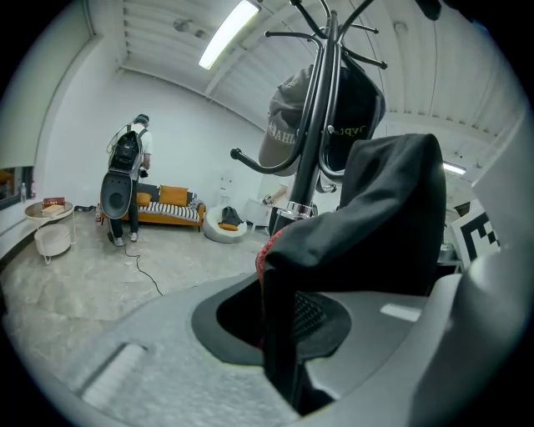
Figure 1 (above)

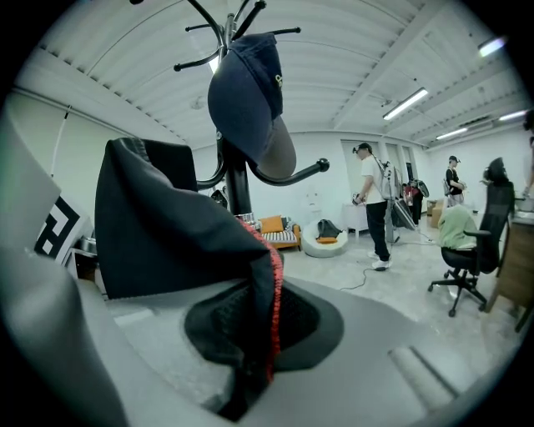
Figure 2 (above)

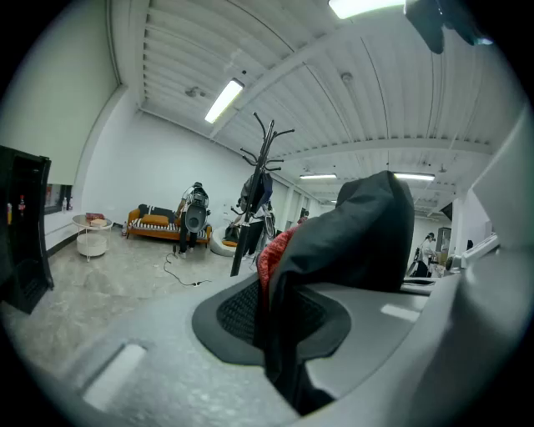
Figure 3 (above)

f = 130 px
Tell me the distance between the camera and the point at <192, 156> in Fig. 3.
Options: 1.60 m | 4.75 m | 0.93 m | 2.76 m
2.76 m
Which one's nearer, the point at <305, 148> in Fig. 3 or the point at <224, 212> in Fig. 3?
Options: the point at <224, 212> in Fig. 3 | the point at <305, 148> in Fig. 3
the point at <305, 148> in Fig. 3
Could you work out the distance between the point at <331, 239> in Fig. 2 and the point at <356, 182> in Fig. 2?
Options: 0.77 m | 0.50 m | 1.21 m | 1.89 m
1.89 m
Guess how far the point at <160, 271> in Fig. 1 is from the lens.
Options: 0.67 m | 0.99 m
0.99 m
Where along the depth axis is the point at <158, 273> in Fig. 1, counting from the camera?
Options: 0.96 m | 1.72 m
0.96 m
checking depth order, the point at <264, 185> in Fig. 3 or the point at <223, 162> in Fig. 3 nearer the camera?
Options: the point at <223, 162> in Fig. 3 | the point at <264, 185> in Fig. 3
the point at <264, 185> in Fig. 3
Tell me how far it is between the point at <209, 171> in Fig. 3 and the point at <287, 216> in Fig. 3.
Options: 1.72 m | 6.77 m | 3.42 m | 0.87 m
3.42 m
